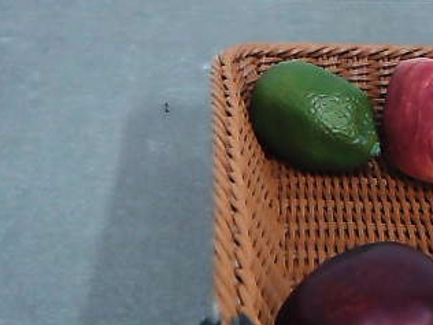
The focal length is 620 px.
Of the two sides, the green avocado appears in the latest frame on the right.
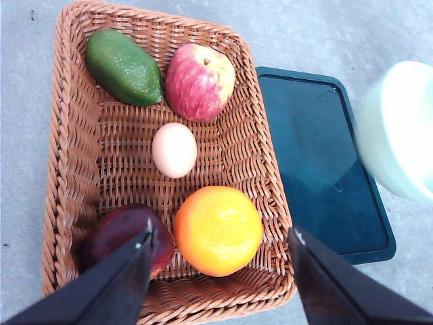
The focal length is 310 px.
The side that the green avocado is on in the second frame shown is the left.
